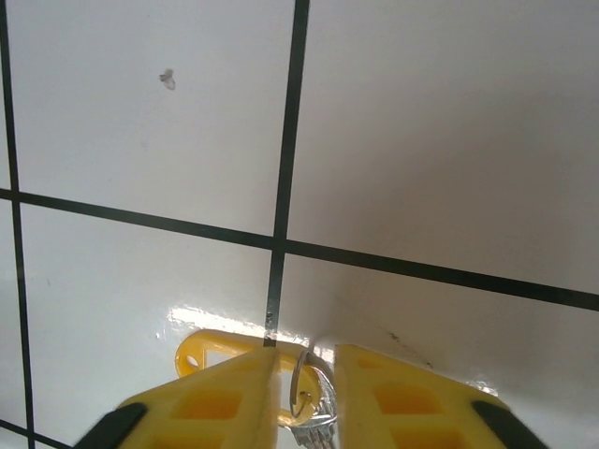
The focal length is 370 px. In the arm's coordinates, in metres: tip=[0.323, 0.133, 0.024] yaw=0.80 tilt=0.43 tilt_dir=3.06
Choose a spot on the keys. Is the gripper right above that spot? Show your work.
Keys: at (314, 416)
Going straight down, the gripper lands at: (320, 340)
Offset right in the image ≈ -0.002 m
Offset up in the image ≈ -0.024 m
Image right, in the arm's axes = (cos(yaw), sin(yaw)) = (cos(0.80), sin(0.80)) = (0.697, 0.717)
Image up, in the arm's axes = (-sin(yaw), cos(yaw)) = (-0.717, 0.697)
Move = offset right × image right + offset up × image up = -0.002 × (0.697, 0.717) + (-0.024) × (-0.717, 0.697) = (0.016, -0.018) m
Target = tip + move = (0.323, 0.133) + (0.016, -0.018) = (0.339, 0.115) m
Distance to move = √(0.016² + (-0.018)²) = 0.024 m
Lined up (within 0.02 m)? 0.024 ≥ 0.02, so no
